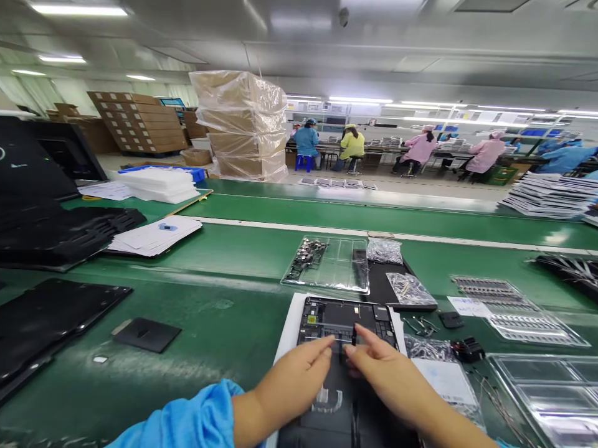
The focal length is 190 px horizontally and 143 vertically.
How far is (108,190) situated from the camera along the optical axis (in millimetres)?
1062

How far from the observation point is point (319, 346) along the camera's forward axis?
0.26 meters

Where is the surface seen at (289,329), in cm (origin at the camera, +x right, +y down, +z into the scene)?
(-1.5, 25.0, 34.9)

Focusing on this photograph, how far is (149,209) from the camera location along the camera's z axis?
2.856 ft

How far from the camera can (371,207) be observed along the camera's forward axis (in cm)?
97.9

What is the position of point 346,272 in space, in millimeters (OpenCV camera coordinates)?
(135, 181, 532)

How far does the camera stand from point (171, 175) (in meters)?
1.00

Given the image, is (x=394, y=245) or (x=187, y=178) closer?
(x=394, y=245)

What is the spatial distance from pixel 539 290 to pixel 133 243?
4.119 ft

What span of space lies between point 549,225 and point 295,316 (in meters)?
1.68

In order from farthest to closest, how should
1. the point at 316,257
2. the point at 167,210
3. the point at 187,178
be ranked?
the point at 187,178 → the point at 167,210 → the point at 316,257

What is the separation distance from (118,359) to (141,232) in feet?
1.60

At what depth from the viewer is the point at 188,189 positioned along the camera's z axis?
38.86 inches

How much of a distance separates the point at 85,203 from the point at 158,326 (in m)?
0.92

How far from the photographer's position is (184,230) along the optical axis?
0.71 metres

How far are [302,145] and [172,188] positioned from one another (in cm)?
346.9

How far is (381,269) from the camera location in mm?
539

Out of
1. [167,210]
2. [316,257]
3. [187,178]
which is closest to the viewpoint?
[316,257]

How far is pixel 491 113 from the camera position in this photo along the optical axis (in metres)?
3.12

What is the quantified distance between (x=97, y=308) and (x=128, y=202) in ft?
2.39

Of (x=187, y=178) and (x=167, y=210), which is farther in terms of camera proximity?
(x=187, y=178)

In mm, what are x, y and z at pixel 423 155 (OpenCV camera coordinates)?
(2590, -1880, 3792)
